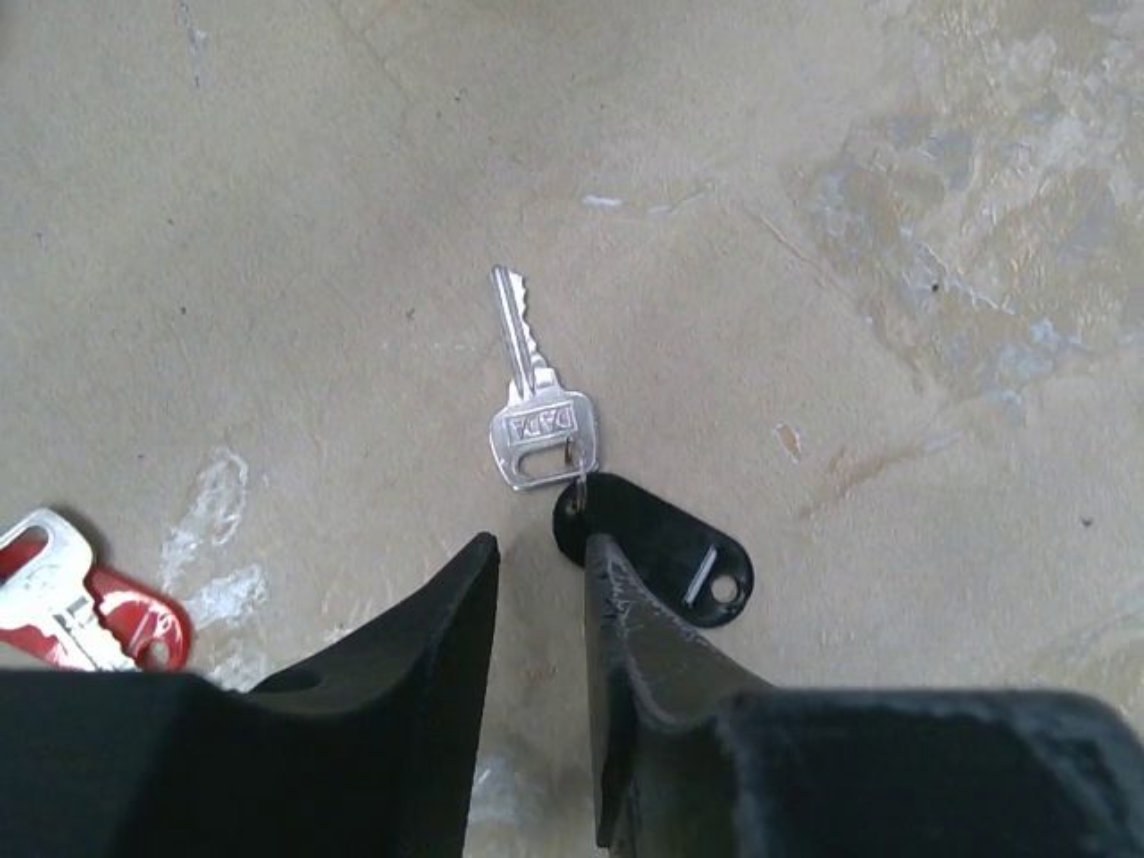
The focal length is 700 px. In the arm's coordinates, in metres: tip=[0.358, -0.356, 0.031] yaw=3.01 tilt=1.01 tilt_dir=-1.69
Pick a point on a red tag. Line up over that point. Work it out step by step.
Red tag: at (145, 621)
Where the gripper would land: (545, 552)
Gap right in the picture ≈ -0.089 m
Gap up in the picture ≈ -0.016 m
Picture right, in the arm's axes = (cos(yaw), sin(yaw)) = (cos(3.01), sin(3.01)) = (-0.991, 0.131)
Picture up, in the arm's axes = (-sin(yaw), cos(yaw)) = (-0.131, -0.991)
Move = gap right × picture right + gap up × picture up = -0.089 × (-0.991, 0.131) + (-0.016) × (-0.131, -0.991) = (0.090, 0.004) m
Goal = tip + move = (0.358, -0.356) + (0.090, 0.004) = (0.448, -0.352) m
Distance to move = √(0.090² + 0.004²) = 0.090 m
Lined up before the move (within 0.02 m)? 0.090 ≥ 0.02, so no
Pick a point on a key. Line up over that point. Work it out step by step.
Key: at (546, 415)
Where the gripper would land: (545, 552)
Gap right in the picture ≈ 0.000 m
Gap up in the picture ≈ 0.031 m
Picture right, in the arm's axes = (cos(yaw), sin(yaw)) = (cos(3.01), sin(3.01)) = (-0.991, 0.131)
Picture up, in the arm's axes = (-sin(yaw), cos(yaw)) = (-0.131, -0.991)
Move = gap right × picture right + gap up × picture up = 0.000 × (-0.991, 0.131) + 0.031 × (-0.131, -0.991) = (-0.004, -0.031) m
Goal = tip + move = (0.358, -0.356) + (-0.004, -0.031) = (0.354, -0.387) m
Distance to move = √((-0.004)² + (-0.031)²) = 0.031 m
Lined up before the move (within 0.02 m)? 0.031 ≥ 0.02, so no
